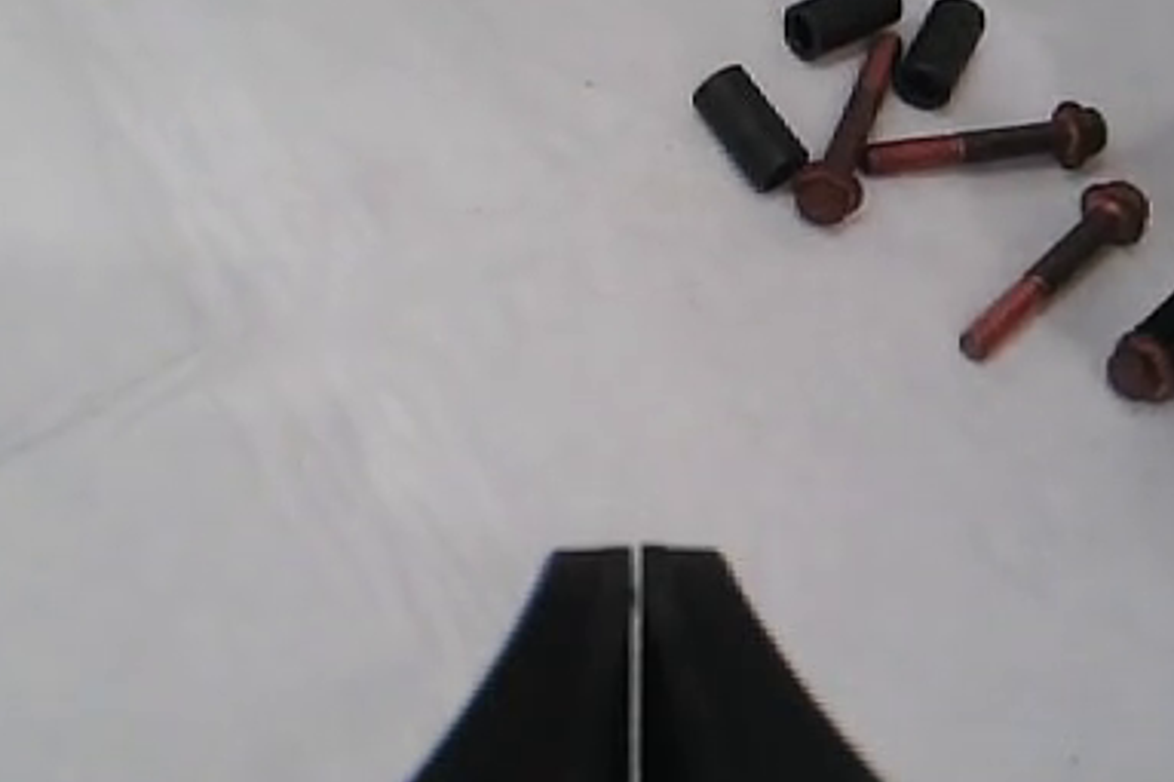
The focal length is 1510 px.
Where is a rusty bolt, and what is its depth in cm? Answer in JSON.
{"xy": [1071, 139], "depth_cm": 43.2}
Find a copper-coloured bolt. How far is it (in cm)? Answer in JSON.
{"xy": [1114, 203], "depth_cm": 42.7}
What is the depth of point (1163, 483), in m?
0.402
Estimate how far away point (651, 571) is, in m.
0.111
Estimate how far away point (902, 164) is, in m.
0.424
